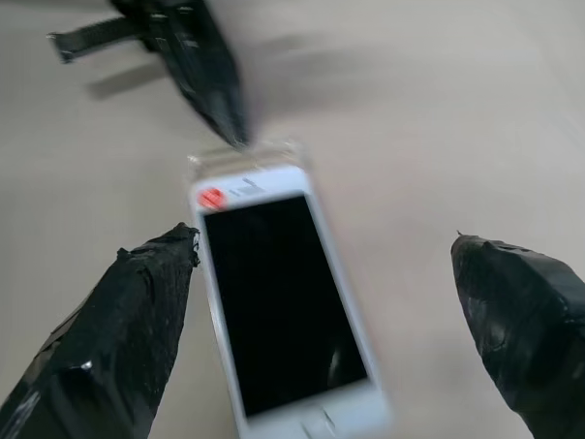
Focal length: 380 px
In this photo, of point (325, 413) and point (504, 290), the one closer to the camera is point (504, 290).
Measured from the camera, point (230, 172) is 193 mm away.
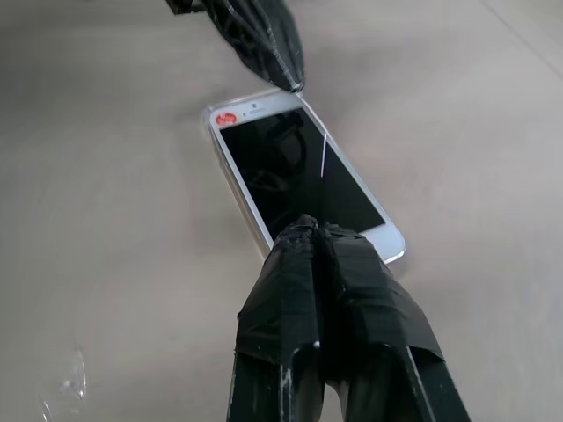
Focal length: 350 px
Measured from the camera, point (169, 193) is 174 mm away.
